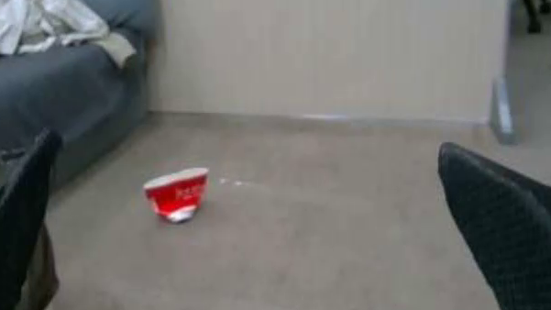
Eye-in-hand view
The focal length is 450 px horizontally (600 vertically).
1. what length is the crushed red-and-white paper cup at (174,194)
A. 9.7 inches
B. 17.9 inches
C. 5.3 inches
D. 33.0 inches
C
2. Depth estimate for the crushed red-and-white paper cup at (174,194), please.
A. 28.7 inches
B. 42.5 inches
C. 19.4 inches
D. 13.1 inches
B
